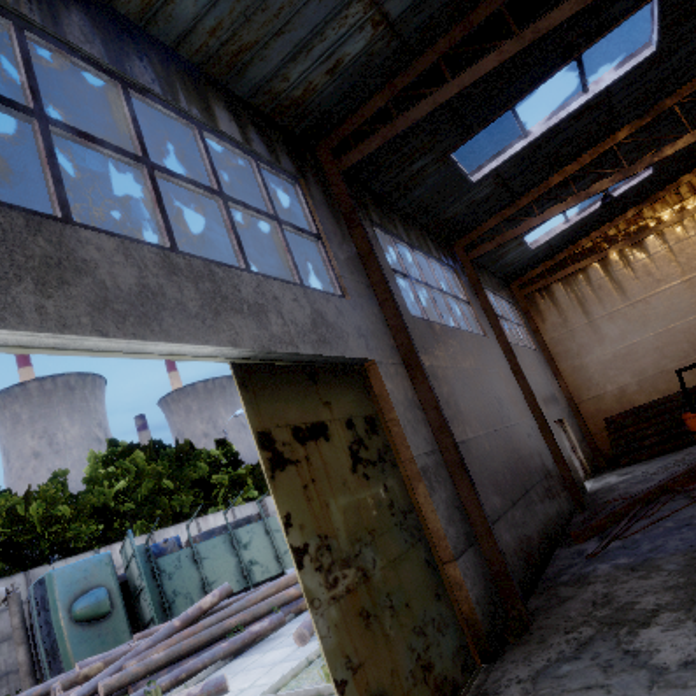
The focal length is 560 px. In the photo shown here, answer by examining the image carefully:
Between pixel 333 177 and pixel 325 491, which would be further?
pixel 333 177

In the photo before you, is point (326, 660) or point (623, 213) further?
point (623, 213)

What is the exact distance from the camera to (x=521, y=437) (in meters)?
13.1

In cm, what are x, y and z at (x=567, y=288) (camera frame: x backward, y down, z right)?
(-2294, -239, 865)

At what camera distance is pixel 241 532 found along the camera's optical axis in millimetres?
20835

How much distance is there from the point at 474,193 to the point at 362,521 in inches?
410

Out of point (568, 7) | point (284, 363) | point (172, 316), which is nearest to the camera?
point (172, 316)

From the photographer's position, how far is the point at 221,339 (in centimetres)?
488

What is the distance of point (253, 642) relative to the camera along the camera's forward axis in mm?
12677

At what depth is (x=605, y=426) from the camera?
20.7m

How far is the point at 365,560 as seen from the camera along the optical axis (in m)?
5.76

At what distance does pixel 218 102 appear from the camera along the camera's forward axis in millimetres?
6991

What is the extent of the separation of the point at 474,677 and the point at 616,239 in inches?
774

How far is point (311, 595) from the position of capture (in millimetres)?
4798

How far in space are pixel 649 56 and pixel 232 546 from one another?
19.0 metres

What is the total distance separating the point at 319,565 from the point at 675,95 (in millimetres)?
14878

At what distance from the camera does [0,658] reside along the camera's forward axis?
17.0 metres

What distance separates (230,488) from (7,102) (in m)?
31.8

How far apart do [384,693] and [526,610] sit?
3326 millimetres

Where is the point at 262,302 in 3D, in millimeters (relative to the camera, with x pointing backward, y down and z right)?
(-5763, -474, -907)

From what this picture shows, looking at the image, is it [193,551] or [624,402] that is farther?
[624,402]

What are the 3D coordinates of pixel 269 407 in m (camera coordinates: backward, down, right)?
(-5.45, 0.58, -0.79)

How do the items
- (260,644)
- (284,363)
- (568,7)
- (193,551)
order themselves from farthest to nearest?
(193,551) > (260,644) > (568,7) > (284,363)
